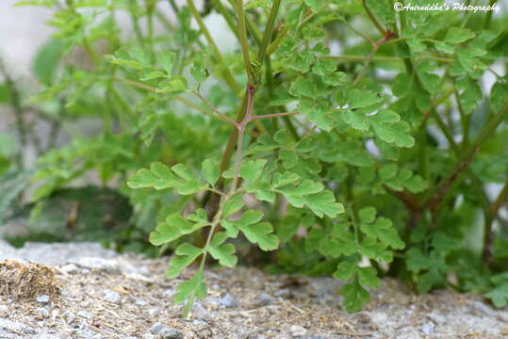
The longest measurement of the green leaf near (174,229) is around 1.3 inches.
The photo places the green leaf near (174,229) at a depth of 20.7 inches.
